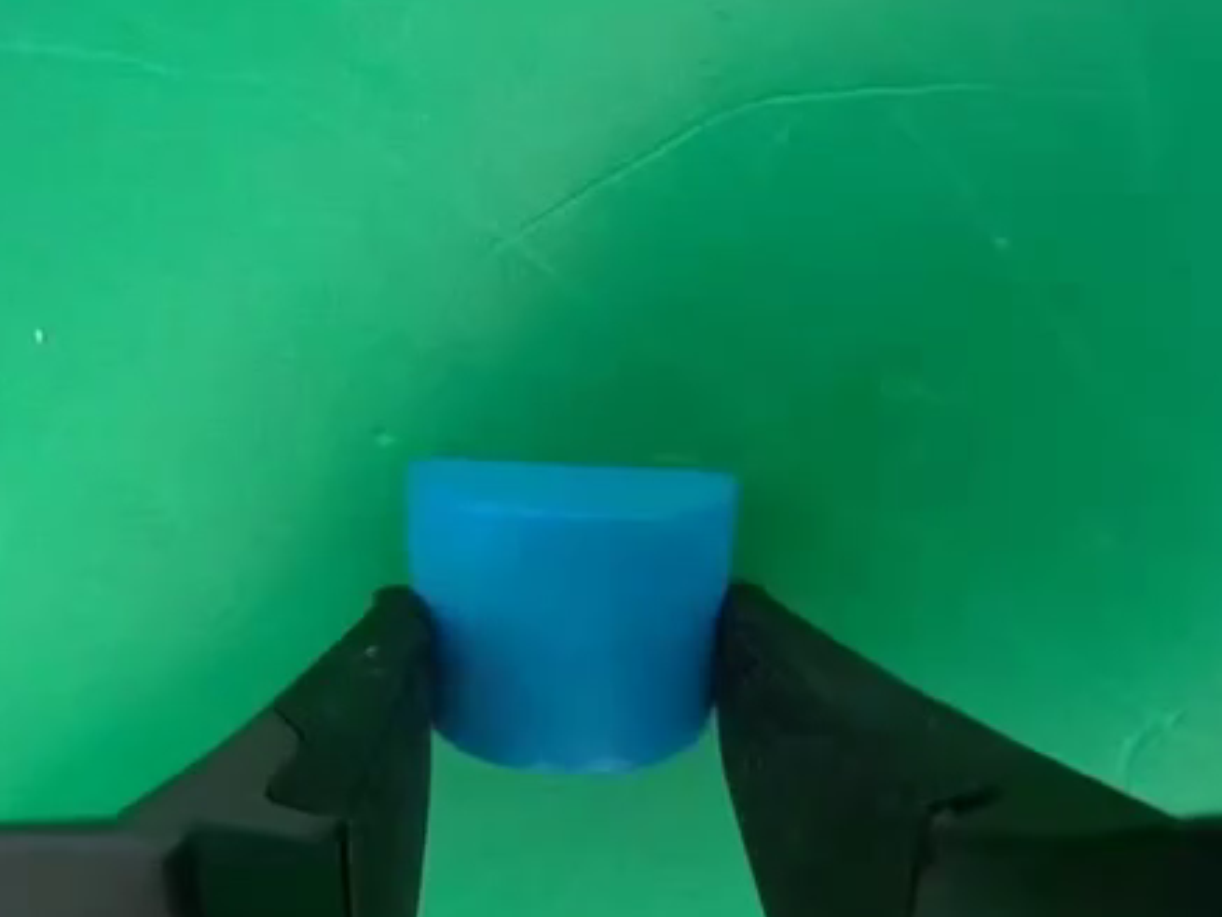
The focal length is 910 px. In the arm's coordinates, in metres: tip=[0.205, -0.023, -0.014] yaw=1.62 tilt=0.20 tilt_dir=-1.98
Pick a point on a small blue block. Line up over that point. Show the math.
Small blue block: pixel (571, 605)
Where the gripper would land: (566, 638)
Error right in the image ≈ 0.002 m
Error up in the image ≈ 0.012 m
Image right, in the arm's axes = (cos(yaw), sin(yaw)) = (cos(1.62), sin(1.62)) = (-0.049, 0.999)
Image up, in the arm's axes = (-sin(yaw), cos(yaw)) = (-0.999, -0.049)
Move = error right * image right + error up * image up = 0.002 * (-0.049, 0.999) + 0.012 * (-0.999, -0.049) = (-0.012, 0.001) m
Target = tip + move = (0.205, -0.023) + (-0.012, 0.001) = (0.193, -0.022) m
Length of the move = sqrt((-0.012)^2 + 0.001^2) = 0.012 m
Lined up before the move (within 0.02 m)? 0.012 < 0.02, so yes
